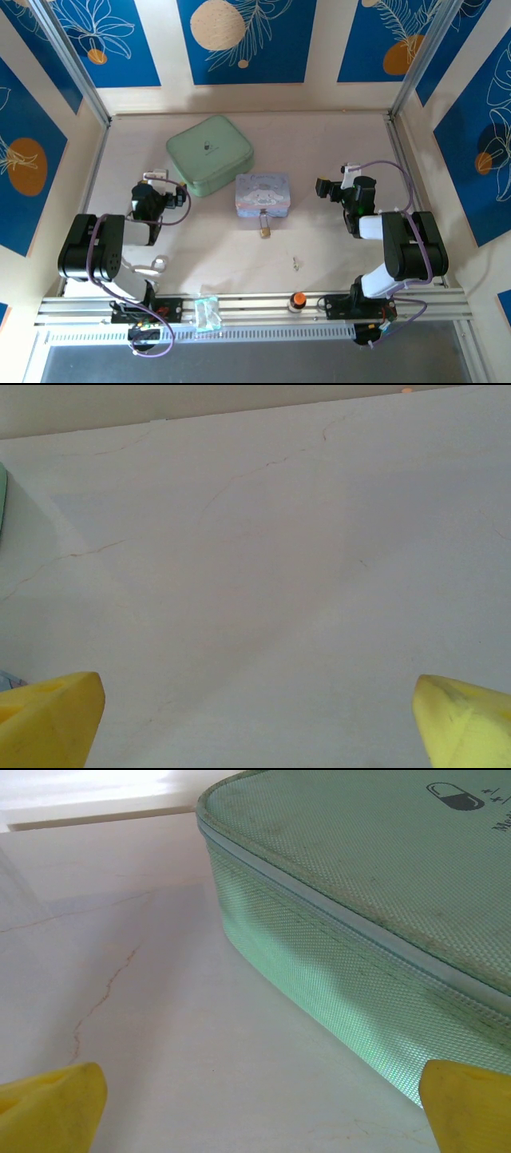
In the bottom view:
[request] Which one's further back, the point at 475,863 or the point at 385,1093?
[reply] the point at 385,1093
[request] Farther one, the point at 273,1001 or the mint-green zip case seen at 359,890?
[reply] the point at 273,1001
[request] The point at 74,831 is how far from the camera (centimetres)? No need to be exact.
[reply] roughly 37 cm
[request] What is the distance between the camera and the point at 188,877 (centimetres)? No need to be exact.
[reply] roughly 29 cm
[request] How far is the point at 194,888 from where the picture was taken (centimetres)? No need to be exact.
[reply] roughly 28 cm
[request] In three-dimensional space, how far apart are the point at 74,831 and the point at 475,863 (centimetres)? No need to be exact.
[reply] roughly 41 cm
